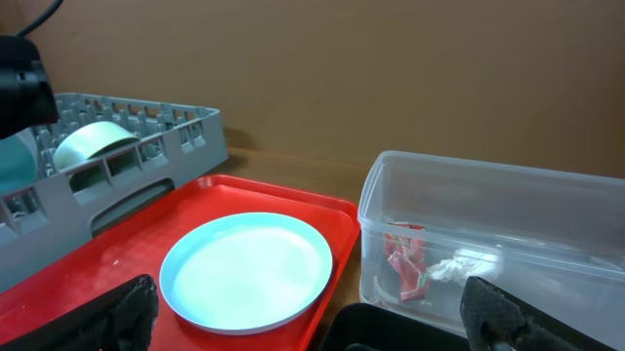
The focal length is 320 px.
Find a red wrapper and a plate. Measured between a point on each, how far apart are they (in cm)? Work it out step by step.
Red wrapper: at (404, 249), depth ~ 27.5 cm
Plate: at (246, 268), depth ~ 36.1 cm
Difference across the image ~ 16.0 cm
Depth difference = 36.1 - 27.5 = 8.6 cm
Distance = sqrt(difference across the image**2 + depth difference**2) = sqrt(16.0**2 + 8.6**2) = 18.2 cm
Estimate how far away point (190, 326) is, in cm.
29.5
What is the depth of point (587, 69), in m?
0.451
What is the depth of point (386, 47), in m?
0.532
